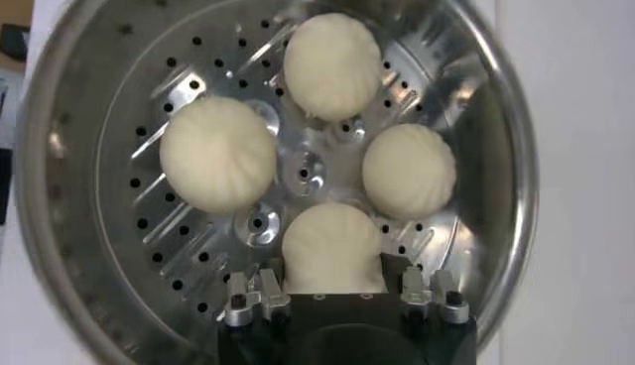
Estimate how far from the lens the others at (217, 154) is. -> 7.6 inches.
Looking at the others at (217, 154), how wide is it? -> 2.8 inches.
